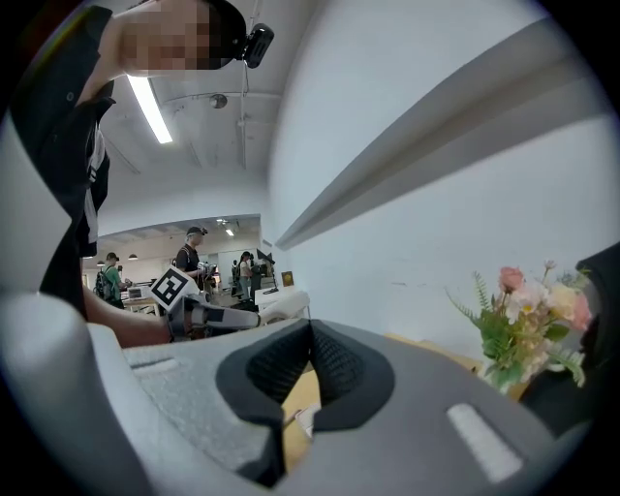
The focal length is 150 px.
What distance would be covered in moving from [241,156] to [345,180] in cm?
288.2

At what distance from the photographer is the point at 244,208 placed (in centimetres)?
270.4

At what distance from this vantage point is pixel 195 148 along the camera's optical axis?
1.953m

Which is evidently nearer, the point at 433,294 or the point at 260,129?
the point at 433,294

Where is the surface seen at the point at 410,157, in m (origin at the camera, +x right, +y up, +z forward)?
(0.376, 0.333, 0.438)

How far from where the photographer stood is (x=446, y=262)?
14.77 inches

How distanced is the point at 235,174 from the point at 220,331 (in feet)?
10.952

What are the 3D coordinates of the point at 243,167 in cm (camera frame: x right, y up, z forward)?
(-142.9, 168.5, 275.4)

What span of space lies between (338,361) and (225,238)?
5.398m

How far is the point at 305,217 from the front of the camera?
1.231 m

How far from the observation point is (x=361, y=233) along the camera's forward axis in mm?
756

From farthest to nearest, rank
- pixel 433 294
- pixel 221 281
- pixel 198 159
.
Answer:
pixel 221 281 > pixel 198 159 > pixel 433 294

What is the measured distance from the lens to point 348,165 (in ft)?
1.782

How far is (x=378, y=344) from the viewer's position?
7.1 cm

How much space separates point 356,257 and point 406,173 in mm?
501

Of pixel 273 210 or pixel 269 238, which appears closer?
pixel 273 210

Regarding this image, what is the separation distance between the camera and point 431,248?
0.422 m

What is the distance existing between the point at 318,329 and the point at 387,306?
2.215 ft

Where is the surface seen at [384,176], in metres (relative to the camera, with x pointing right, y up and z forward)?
(0.325, 0.304, 0.570)

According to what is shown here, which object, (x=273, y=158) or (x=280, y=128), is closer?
(x=280, y=128)

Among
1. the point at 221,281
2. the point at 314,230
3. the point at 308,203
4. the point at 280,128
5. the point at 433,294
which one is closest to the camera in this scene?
the point at 433,294

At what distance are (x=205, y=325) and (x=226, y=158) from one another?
3.379 m

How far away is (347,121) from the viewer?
49.7 cm
